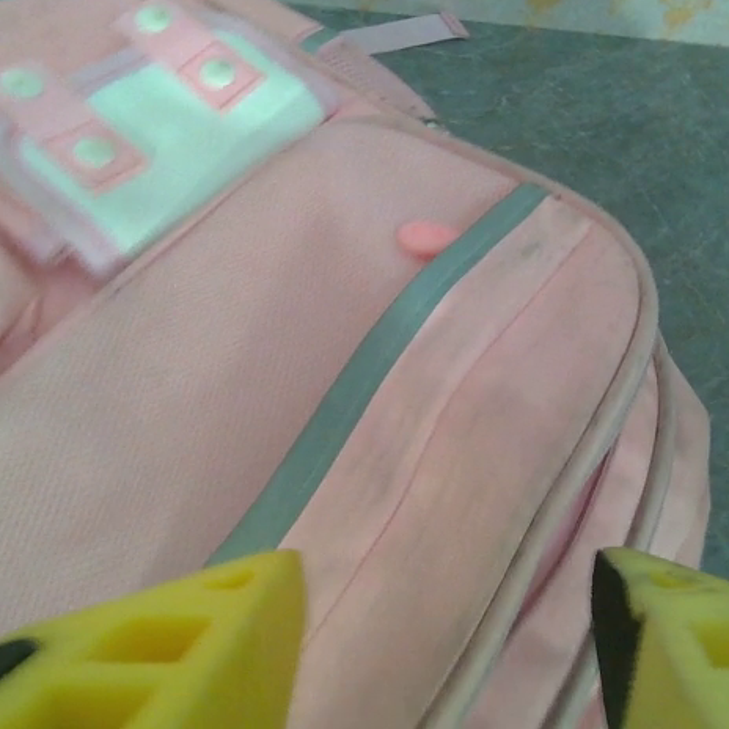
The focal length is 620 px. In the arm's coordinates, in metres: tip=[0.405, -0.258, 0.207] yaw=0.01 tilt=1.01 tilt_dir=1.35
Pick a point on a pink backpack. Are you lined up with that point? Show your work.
Pink backpack: pixel (260, 315)
Where the gripper would land, going straight down: (291, 661)
Error right in the image ~ -0.034 m
Error up in the image ~ 0.094 m
Image right, in the arm's axes = (cos(yaw), sin(yaw)) = (cos(0.01), sin(0.01)) = (1.000, 0.010)
Image up, in the arm's axes = (-sin(yaw), cos(yaw)) = (-0.010, 1.000)
Move = error right * image right + error up * image up = -0.034 * (1.000, 0.010) + 0.094 * (-0.010, 1.000) = (-0.035, 0.094) m
New position = tip + move = (0.405, -0.258) + (-0.035, 0.094) = (0.370, -0.164) m
Length of the move = sqrt((-0.035)**2 + 0.094**2) = 0.100 m
Lined up (within 0.02 m)? 0.100 >= 0.02, so no
